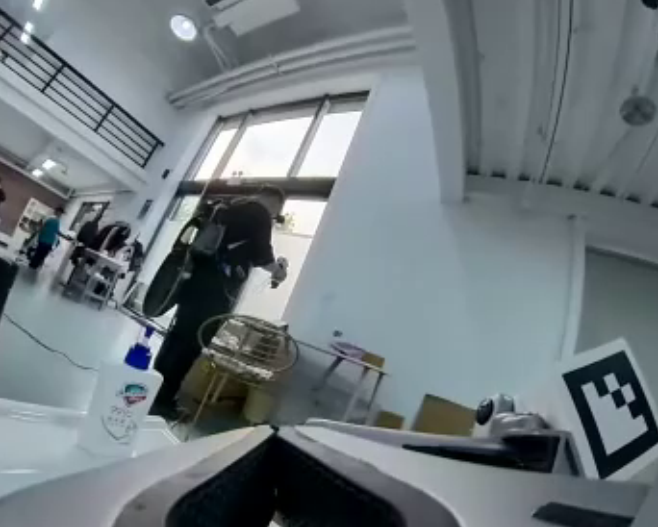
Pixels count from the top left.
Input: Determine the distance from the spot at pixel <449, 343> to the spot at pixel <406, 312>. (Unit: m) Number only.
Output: 0.406
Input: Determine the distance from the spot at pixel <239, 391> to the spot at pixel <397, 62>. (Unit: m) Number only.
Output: 4.435
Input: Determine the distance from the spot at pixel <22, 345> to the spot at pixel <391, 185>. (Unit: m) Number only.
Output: 3.245
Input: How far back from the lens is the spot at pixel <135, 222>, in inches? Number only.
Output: 179.5
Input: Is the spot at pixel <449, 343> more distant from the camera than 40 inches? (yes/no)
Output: Yes
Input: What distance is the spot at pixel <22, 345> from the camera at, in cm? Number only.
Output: 108.6
